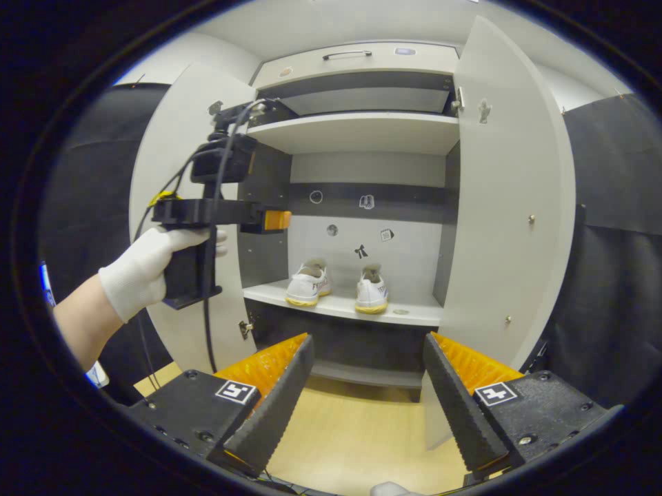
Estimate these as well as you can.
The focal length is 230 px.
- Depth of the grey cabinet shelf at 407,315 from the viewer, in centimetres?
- The grey cabinet shelf at 407,315 is at a depth of 40.1 centimetres.
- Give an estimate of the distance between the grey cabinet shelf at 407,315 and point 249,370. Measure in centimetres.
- In the real scene, the grey cabinet shelf at 407,315 and point 249,370 are separated by 37.2 centimetres, point to point.
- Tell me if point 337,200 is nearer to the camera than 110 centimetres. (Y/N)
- Y
